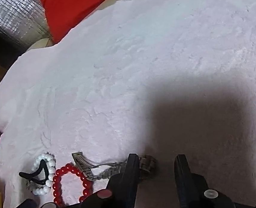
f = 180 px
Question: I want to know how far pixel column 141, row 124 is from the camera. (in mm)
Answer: 162

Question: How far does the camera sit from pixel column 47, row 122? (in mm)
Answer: 289

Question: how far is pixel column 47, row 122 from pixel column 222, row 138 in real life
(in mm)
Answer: 268

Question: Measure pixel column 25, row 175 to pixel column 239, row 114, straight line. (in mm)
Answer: 272

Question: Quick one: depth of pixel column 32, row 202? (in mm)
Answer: 191

